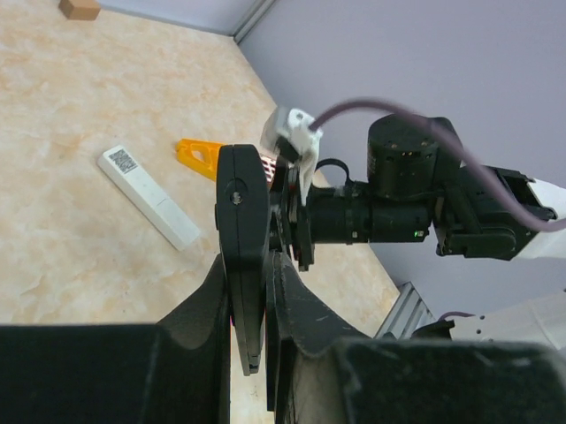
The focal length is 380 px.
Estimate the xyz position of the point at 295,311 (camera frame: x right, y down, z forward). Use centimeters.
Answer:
(0.3, 2.5, 9.5)

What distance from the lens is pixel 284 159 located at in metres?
0.325

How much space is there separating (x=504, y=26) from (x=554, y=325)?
20.52 inches

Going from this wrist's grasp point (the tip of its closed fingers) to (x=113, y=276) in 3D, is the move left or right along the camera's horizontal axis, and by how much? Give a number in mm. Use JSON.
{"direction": "left", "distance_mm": 168}

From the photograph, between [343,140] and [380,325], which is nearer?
[380,325]

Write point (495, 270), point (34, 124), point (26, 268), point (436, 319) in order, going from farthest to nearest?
1. point (436, 319)
2. point (495, 270)
3. point (34, 124)
4. point (26, 268)

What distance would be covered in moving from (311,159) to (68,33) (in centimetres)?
43.6

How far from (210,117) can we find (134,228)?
29.7 centimetres

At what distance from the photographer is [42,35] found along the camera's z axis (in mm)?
481

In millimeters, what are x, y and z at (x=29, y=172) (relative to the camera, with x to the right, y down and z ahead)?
(-264, -41, 378)

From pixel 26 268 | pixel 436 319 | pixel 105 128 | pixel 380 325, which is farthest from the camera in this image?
pixel 436 319

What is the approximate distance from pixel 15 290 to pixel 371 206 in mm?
326

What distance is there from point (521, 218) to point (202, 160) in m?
0.425

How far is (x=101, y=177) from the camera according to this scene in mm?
440

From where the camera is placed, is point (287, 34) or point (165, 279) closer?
point (165, 279)

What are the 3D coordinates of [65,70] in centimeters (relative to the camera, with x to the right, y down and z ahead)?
(-28.8, -18.8, 48.2)

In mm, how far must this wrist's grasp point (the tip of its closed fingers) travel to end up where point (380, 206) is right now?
228

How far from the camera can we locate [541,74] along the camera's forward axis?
691 mm

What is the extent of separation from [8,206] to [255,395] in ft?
1.097

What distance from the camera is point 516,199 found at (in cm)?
35.3

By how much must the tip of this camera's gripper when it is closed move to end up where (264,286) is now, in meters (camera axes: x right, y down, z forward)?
(0.005, 0.002, -0.038)

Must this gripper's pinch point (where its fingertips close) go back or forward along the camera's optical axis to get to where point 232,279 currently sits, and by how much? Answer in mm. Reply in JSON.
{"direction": "back", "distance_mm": 47}

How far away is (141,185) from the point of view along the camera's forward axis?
451 mm

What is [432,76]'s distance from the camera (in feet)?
2.534

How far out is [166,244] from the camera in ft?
1.513

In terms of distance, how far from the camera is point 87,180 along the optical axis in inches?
16.71

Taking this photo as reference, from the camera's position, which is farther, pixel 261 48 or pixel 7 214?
pixel 261 48
